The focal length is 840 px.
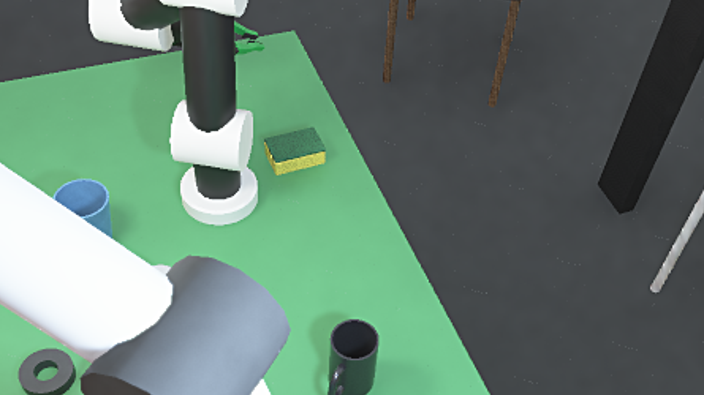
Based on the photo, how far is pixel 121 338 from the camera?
0.494 m

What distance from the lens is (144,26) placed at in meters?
1.280

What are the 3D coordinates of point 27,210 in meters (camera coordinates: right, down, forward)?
(-0.185, 0.009, 0.502)

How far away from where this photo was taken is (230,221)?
1.390 meters

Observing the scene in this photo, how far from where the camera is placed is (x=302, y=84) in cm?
163.8

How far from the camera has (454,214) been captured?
8.535ft

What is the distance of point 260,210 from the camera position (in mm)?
1420

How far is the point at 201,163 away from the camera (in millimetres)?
1315

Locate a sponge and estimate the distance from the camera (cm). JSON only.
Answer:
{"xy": [295, 150], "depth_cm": 146.7}

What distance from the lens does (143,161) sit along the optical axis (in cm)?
148.2

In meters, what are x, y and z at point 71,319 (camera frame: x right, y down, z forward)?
(-0.160, 0.071, 0.494)

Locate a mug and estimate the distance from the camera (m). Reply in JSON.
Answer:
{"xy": [347, 370], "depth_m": 1.132}
